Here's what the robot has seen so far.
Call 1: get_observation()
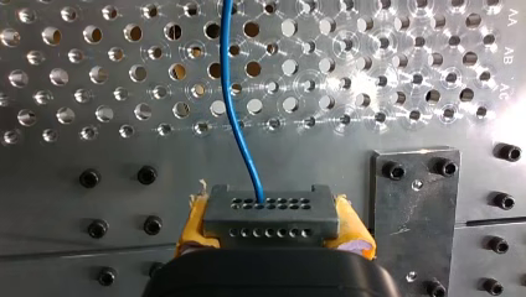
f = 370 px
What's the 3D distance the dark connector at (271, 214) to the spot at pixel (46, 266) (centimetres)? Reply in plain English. roughly 17.2 centimetres
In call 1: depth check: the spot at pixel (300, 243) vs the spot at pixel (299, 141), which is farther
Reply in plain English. The spot at pixel (299, 141), it's more distant.
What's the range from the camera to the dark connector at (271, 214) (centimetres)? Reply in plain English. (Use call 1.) That's 11.4 centimetres.
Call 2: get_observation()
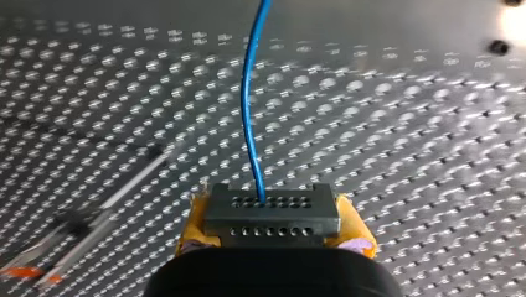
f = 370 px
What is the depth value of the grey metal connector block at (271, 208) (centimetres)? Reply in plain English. 11.8 centimetres from the camera.
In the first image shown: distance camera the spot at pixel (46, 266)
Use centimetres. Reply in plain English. Depth: 21.8 centimetres.
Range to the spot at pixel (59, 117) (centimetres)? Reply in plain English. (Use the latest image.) Close to 34.7 centimetres.
